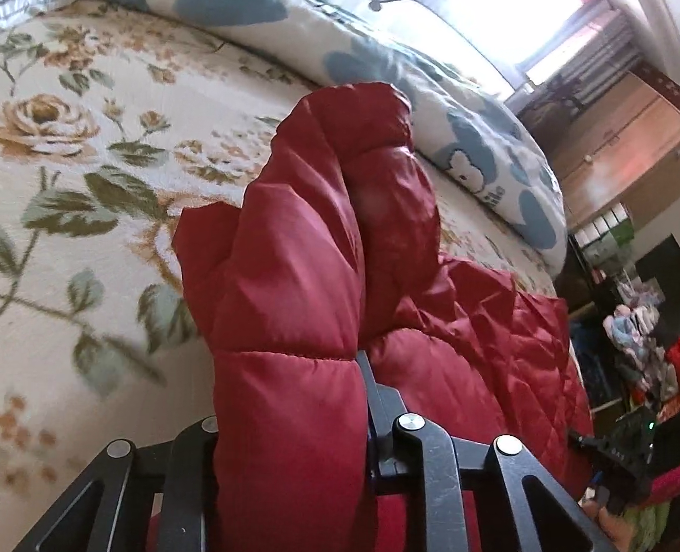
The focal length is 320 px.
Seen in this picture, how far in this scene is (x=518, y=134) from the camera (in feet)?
3.312

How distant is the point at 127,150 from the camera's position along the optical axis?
0.792 ft

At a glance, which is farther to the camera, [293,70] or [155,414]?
[293,70]

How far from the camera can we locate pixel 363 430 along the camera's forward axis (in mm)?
77

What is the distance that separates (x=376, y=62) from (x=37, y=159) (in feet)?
2.097

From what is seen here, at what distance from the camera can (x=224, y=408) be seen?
0.070m

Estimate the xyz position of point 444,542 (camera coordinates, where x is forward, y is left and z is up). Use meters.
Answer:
(0.043, -0.021, -0.049)

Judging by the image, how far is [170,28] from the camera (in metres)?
0.413

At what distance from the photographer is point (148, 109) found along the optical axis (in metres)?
0.280

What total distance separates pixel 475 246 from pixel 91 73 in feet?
2.258

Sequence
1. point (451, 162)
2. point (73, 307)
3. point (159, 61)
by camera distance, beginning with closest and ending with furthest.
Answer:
point (73, 307) < point (159, 61) < point (451, 162)

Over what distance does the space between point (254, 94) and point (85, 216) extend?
34.2 cm

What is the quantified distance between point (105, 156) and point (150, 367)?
0.631 feet

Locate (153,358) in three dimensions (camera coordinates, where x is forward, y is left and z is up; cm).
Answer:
(18.2, 11.8, -5.3)

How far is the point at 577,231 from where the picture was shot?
5.885 feet

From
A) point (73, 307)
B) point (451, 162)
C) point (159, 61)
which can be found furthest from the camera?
point (451, 162)

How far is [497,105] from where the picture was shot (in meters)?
0.966

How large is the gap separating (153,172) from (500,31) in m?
1.905

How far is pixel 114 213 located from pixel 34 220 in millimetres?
69

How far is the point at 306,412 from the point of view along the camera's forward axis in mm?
72

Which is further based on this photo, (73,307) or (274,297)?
(73,307)

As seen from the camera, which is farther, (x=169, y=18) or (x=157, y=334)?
(x=169, y=18)

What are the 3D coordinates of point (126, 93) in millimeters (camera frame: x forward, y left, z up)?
(272, 235, 208)
